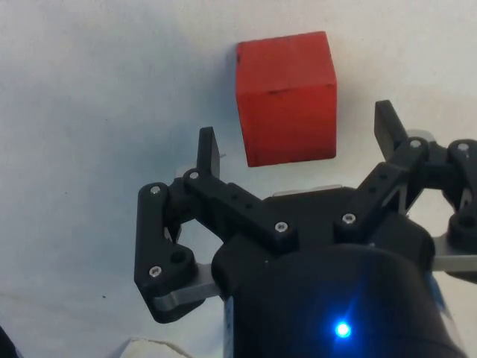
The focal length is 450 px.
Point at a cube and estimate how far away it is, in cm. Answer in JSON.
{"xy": [285, 85], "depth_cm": 22.0}
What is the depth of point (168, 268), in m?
0.15
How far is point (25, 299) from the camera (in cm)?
45.0
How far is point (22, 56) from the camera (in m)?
0.26
